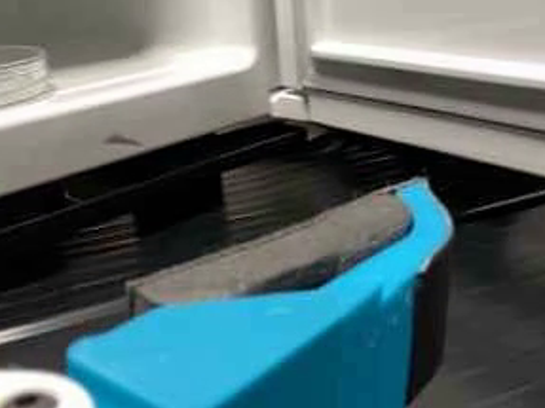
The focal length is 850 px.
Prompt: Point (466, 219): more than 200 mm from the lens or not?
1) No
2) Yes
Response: 2

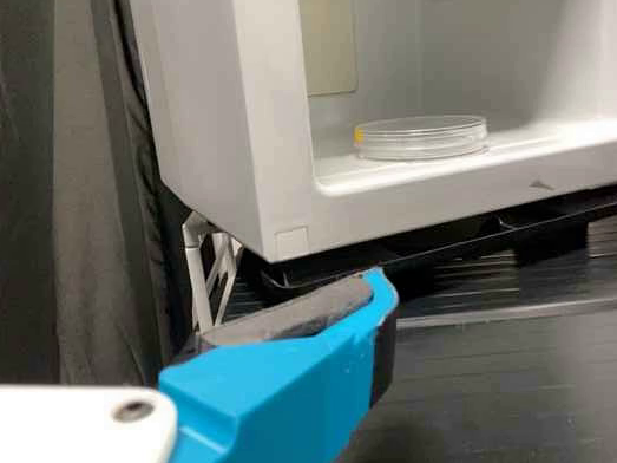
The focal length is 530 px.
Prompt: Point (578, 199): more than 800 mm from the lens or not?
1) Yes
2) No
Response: 2

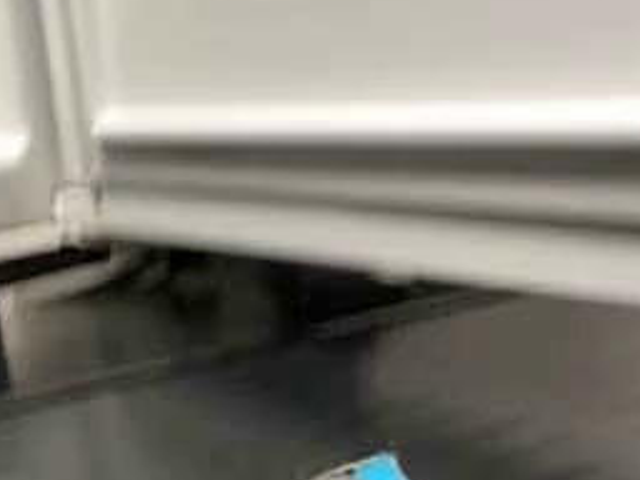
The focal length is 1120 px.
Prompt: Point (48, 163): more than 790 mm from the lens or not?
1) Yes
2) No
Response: 2

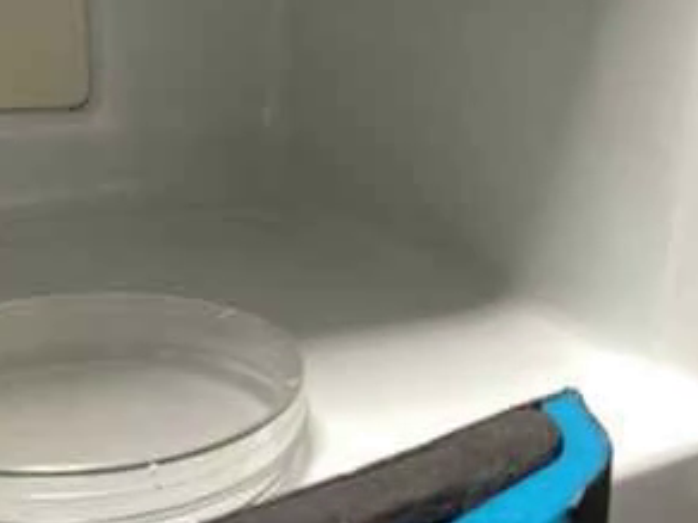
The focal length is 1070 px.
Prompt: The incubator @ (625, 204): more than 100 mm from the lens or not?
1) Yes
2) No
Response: 1

